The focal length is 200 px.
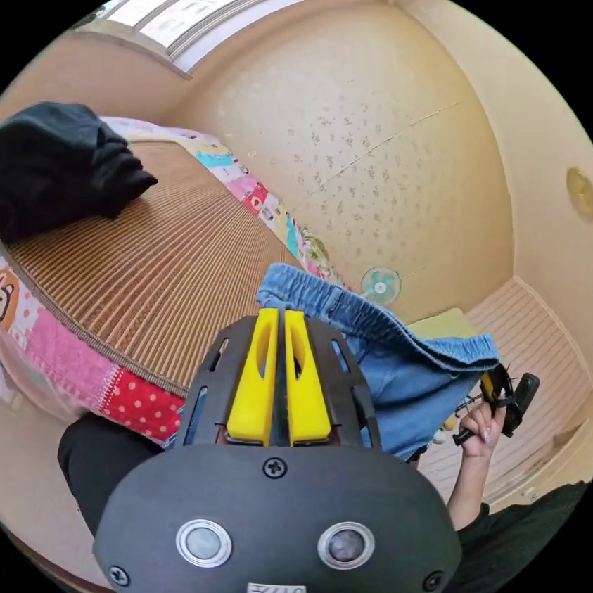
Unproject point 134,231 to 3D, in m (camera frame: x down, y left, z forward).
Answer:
(-0.119, 0.275, 0.263)

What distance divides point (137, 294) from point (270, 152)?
52.62 inches

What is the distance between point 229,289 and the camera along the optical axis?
39.7cm

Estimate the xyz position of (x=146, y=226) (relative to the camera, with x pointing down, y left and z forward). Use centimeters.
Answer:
(-13.5, 27.3, 29.2)

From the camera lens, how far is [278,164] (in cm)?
119.9

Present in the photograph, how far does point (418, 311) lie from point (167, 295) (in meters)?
2.397

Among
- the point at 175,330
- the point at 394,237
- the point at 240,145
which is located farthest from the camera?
the point at 394,237

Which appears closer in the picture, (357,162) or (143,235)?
(143,235)

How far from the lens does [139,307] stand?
21.0cm

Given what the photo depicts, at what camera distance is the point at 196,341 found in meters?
0.258

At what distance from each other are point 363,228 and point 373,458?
165.9 centimetres

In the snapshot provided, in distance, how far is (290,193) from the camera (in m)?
1.327

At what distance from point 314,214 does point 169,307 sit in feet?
4.520

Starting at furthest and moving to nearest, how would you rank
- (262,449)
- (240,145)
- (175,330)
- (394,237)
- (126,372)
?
(394,237), (240,145), (175,330), (126,372), (262,449)

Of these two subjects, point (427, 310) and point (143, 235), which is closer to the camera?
point (143, 235)

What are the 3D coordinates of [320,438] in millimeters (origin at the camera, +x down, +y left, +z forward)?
(48, -9, 57)

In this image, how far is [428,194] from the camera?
4.272ft

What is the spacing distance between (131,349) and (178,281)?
0.486ft

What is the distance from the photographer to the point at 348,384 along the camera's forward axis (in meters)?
0.076

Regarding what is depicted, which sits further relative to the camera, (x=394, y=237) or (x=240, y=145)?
(x=394, y=237)

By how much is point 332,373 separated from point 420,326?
2.484 metres

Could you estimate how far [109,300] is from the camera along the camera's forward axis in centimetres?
17.7

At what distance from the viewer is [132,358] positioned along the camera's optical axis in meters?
0.167
